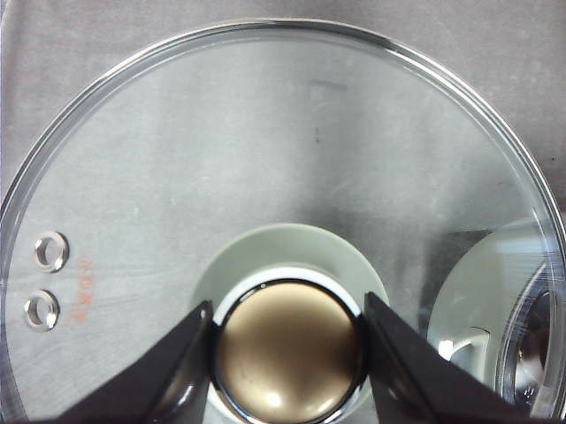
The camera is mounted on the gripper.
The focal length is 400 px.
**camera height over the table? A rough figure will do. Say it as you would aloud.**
Three hundred eighty-nine millimetres.

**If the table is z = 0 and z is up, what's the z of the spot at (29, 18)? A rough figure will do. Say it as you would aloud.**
Zero millimetres.

